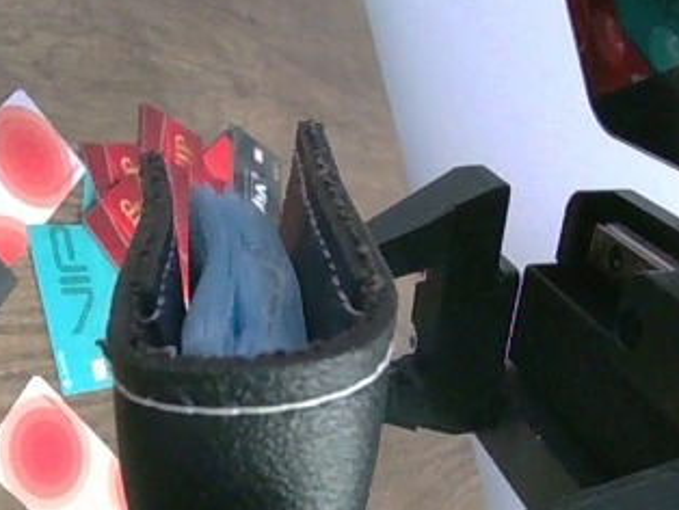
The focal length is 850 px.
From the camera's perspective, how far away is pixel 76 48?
477 mm

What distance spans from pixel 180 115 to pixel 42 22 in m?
0.110

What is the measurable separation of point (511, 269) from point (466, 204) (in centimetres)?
2.2

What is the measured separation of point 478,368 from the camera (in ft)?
0.686

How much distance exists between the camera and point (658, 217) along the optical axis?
186 mm

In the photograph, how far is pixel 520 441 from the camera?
0.198 m

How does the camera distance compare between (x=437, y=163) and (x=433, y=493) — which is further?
(x=437, y=163)

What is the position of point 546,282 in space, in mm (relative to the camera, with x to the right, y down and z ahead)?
(46, 7, 196)

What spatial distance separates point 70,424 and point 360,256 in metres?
0.353

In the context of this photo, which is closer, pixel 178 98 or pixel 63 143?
pixel 63 143

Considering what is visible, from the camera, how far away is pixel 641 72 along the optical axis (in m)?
0.153

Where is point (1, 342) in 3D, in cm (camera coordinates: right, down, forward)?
(-15.4, 3.9, 37.0)

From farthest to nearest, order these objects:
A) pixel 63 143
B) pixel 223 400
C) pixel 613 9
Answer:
pixel 63 143 → pixel 613 9 → pixel 223 400

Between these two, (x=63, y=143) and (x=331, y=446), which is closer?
(x=331, y=446)

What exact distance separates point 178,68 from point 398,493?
0.348m

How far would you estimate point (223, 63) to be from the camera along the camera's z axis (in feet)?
1.983

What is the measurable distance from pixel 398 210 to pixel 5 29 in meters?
0.316

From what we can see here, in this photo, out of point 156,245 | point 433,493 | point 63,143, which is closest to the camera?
point 156,245

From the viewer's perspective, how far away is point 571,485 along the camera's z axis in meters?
0.176

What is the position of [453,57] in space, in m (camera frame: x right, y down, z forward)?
(0.109, -0.192, 0.874)

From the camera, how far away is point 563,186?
81.6 centimetres

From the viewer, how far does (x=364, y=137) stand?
769mm

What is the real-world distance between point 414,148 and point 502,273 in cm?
69.3
